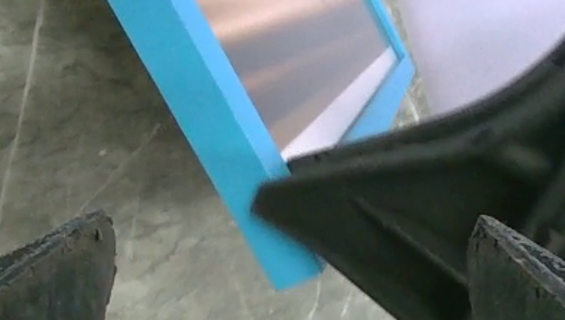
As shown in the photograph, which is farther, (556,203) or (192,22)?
(192,22)

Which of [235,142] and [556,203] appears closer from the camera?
[556,203]

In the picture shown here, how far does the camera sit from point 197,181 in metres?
0.417

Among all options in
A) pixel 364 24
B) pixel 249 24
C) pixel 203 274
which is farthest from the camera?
pixel 364 24

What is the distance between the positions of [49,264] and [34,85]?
265mm

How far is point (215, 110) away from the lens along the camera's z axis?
0.714ft

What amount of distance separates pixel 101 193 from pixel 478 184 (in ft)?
0.794

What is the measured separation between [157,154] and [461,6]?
1.388ft

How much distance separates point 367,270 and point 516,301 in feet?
0.310

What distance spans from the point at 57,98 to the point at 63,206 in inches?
2.44

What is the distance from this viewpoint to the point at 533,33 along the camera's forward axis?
0.634 meters

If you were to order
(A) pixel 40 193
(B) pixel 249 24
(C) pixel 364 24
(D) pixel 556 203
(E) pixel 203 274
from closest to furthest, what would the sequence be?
1. (D) pixel 556 203
2. (B) pixel 249 24
3. (A) pixel 40 193
4. (E) pixel 203 274
5. (C) pixel 364 24

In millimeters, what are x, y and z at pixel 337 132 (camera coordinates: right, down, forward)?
(29, -14, 338)

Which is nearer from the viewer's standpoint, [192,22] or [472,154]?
[472,154]

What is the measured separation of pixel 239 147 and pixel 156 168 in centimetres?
18.9

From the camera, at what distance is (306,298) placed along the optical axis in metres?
0.455

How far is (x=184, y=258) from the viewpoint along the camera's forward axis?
39.3 centimetres

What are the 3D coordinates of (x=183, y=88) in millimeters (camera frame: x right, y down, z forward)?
(-33, -24, 219)

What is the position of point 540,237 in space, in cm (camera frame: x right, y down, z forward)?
(6.9, 2.1, 16.7)

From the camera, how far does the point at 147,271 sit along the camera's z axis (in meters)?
0.373

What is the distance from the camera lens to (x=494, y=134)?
0.566 feet

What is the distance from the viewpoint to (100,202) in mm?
364

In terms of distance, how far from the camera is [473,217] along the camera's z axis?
0.185m
